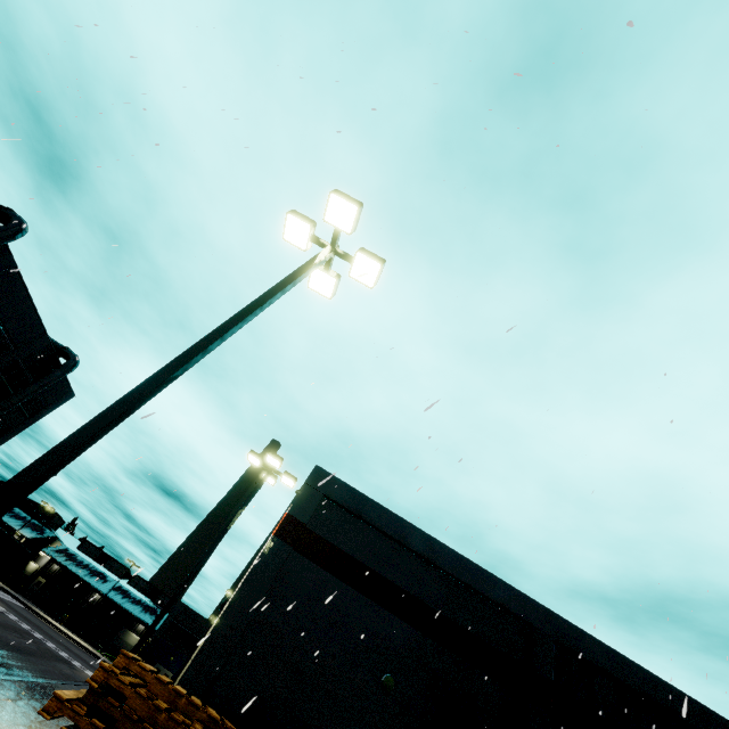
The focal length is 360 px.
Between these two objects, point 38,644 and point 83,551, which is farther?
point 83,551

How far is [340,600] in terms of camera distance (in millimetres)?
13586

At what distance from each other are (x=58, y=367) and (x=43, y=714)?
36360 mm

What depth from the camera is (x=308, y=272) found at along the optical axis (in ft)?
24.1

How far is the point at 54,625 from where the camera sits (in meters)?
45.7

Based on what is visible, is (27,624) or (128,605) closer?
(27,624)

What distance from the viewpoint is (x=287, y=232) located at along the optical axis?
328 inches

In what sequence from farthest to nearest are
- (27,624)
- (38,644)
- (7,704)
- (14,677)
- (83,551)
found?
(83,551) → (27,624) → (38,644) → (14,677) → (7,704)

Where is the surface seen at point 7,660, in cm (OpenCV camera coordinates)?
(-1765, 1461, 1802)

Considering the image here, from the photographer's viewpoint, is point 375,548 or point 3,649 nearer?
point 375,548

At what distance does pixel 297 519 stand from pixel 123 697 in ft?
29.8

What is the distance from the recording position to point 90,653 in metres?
45.2

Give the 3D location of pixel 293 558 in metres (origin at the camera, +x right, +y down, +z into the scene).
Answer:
(-2.74, 7.47, 14.02)

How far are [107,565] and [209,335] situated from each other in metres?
87.9

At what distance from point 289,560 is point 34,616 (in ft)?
169

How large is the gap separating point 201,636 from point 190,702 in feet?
232

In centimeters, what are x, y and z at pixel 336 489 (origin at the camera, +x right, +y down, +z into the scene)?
(-123, 550, 1608)

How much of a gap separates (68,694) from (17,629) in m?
35.8

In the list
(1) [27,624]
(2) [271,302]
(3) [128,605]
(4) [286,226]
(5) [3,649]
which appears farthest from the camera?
(3) [128,605]

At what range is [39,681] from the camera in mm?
16516

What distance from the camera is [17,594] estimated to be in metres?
54.2

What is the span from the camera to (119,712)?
471 centimetres

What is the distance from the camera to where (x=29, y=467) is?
366 centimetres
